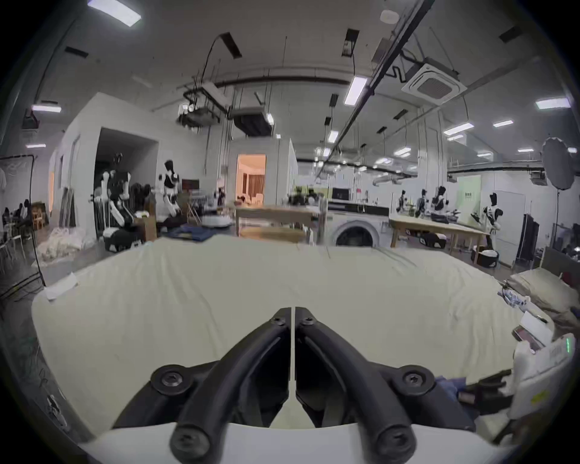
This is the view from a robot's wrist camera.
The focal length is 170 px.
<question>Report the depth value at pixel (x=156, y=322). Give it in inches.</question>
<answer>10.6 inches</answer>
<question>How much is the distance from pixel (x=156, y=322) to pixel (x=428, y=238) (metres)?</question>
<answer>4.722 metres</answer>
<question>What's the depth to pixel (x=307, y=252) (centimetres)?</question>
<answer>87.3 centimetres</answer>
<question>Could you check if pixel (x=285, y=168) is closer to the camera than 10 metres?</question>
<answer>yep</answer>
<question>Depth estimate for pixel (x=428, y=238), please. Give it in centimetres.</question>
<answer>329.0 centimetres</answer>
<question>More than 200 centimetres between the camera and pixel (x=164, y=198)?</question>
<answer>yep</answer>
